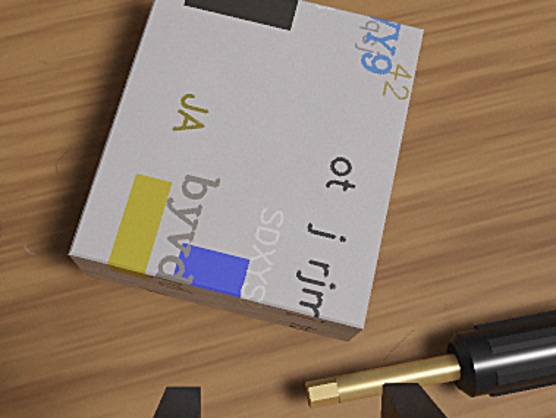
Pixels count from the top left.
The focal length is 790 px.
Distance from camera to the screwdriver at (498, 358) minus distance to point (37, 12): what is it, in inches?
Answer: Approximately -2.0 inches
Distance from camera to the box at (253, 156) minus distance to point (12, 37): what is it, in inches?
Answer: Approximately -1.8 inches
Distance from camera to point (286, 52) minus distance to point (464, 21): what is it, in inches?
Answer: Approximately -1.9 inches
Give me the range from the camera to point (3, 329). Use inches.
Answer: Approximately 11.0 inches
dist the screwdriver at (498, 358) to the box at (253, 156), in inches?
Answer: Approximately 4.1 inches
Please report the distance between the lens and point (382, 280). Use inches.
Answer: Approximately 11.5 inches
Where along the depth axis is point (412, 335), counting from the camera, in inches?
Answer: Approximately 11.3 inches
